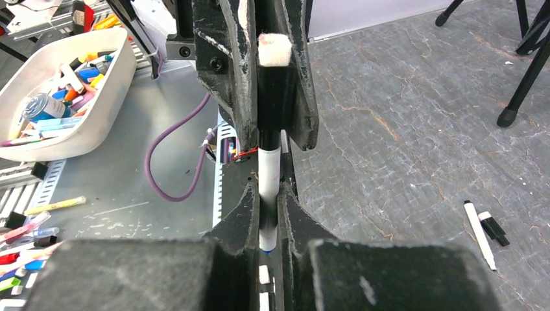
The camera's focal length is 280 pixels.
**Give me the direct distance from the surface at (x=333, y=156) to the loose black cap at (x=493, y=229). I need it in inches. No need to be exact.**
9

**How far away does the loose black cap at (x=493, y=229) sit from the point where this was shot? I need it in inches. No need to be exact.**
13

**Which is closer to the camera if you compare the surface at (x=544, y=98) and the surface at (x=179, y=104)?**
surface at (x=544, y=98)

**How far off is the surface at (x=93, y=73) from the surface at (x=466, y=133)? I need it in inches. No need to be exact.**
31

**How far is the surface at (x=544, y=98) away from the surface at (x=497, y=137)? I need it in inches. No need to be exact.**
4

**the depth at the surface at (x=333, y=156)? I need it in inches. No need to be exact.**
17

